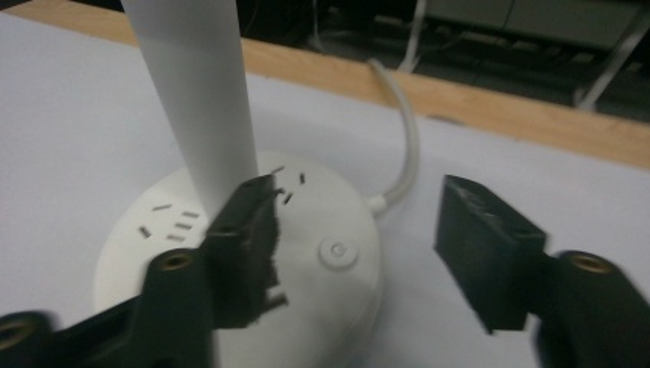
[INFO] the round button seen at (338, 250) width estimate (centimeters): 1.5
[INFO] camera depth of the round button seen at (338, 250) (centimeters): 13.5
